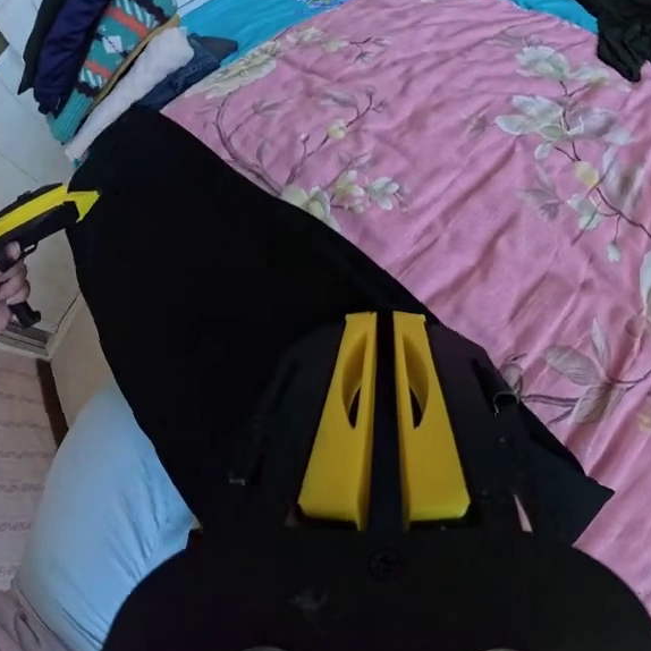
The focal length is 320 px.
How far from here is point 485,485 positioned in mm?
57

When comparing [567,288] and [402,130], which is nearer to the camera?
[567,288]

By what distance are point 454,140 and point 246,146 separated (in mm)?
291

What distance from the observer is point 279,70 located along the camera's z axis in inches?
18.96

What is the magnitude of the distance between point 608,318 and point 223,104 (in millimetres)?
656

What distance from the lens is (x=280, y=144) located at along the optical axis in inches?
15.54

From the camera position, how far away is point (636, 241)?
24.1cm

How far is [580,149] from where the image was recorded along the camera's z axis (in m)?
0.282

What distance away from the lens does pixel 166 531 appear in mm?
372

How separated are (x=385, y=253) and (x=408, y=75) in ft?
1.040

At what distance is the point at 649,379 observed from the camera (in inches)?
7.87

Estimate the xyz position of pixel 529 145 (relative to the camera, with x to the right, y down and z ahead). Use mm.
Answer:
(249, -230, 303)

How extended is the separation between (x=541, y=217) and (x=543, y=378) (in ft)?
0.597

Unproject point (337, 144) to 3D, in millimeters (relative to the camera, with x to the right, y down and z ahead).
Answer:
(8, -232, 369)

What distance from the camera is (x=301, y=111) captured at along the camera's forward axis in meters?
0.409

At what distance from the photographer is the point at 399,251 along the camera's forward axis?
0.312 m

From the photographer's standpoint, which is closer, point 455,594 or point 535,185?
point 455,594

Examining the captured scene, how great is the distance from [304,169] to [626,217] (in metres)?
0.410

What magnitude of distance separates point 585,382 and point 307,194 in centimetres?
36.3

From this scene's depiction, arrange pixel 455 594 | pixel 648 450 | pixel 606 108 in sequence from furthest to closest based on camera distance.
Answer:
1. pixel 606 108
2. pixel 648 450
3. pixel 455 594

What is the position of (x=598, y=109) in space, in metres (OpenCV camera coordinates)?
(0.384, -0.322, 0.277)

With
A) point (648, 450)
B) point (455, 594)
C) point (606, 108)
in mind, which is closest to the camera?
point (455, 594)

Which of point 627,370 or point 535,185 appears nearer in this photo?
point 627,370
